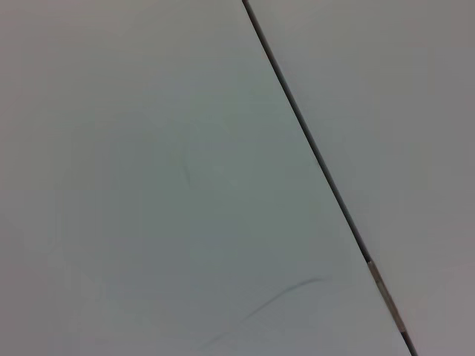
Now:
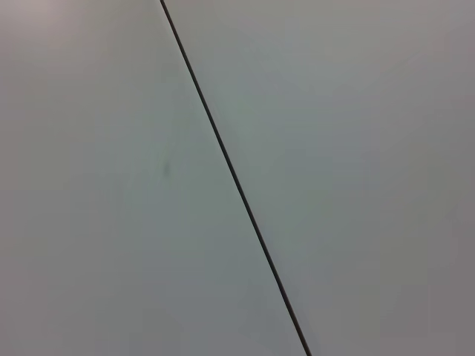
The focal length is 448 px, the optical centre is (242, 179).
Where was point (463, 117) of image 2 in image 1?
out of view
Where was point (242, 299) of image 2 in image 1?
[203, 30]
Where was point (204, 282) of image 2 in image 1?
[151, 11]
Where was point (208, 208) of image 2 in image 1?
out of view
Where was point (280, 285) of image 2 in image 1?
[250, 11]
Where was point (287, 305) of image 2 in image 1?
[261, 36]
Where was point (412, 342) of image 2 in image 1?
[411, 68]
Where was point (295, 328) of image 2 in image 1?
[271, 62]
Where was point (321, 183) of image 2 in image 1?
out of view
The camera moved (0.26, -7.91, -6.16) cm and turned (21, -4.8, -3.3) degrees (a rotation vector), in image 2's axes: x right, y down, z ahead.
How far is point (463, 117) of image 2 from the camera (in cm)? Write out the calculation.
In image 1: out of view, so can't triangulate
Depth ≈ 39.2 cm
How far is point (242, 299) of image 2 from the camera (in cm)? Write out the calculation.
In image 1: (203, 30)
Lens distortion: small
Corrected for the turn = (203, 30) rotated by (-21, 4.8, 3.3) degrees = (246, 199)
Disparity in y = 199 − 299 = -100 px
Pixels from centre = 199 − 179 = 20 px
Depth = (focal length × move down − pixels from centre × move ahead) / disparity = (448 × (-7.91) − 20 × (-6.16)) / (-100) = (-3543.68 − (-123.2)) / (-100) = -3420.48 / (-100) = 34.2 cm
